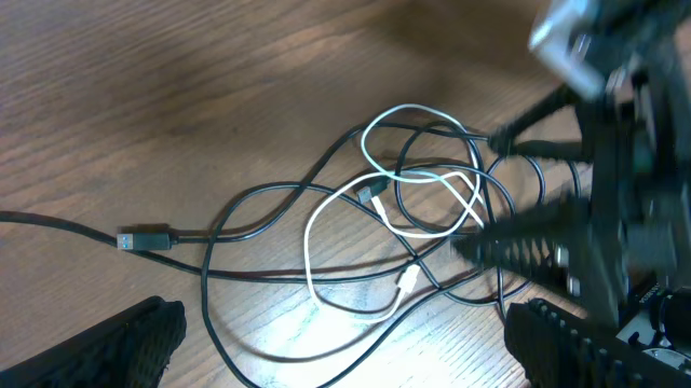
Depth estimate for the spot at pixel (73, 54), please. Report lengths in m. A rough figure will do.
0.29 m

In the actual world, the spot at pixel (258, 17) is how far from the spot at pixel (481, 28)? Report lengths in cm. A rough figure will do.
23 cm

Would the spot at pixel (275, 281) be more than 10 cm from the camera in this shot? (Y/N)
Y

